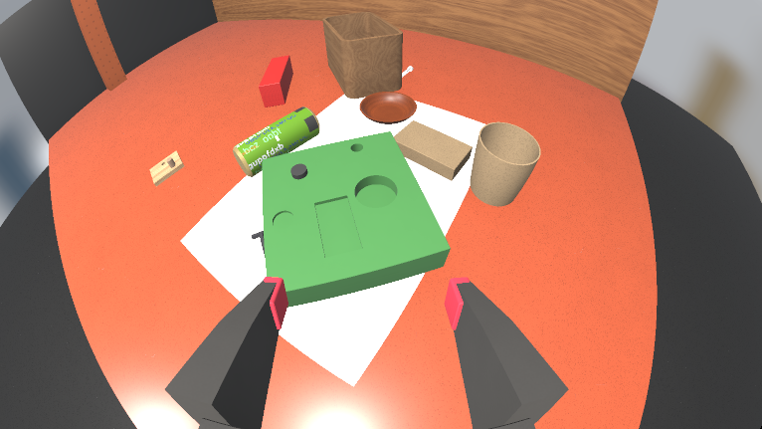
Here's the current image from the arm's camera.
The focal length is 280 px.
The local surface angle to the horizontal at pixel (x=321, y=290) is 90 degrees.
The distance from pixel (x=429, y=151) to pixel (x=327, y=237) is 0.19m.
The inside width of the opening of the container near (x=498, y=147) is 0.08m.
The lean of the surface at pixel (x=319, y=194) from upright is 90 degrees.
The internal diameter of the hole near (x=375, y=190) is 0.05m.
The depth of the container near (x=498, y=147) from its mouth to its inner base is 0.07m.
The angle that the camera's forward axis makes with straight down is 36 degrees.
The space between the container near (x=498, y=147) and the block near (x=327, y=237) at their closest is 0.08m.
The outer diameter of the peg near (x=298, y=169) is 0.02m.
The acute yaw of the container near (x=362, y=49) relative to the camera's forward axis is 19 degrees.
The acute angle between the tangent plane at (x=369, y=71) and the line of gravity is 0 degrees.
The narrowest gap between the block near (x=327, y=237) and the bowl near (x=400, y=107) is 0.05m.
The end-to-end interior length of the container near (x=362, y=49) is 0.19m.
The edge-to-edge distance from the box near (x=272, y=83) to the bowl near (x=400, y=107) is 0.16m.
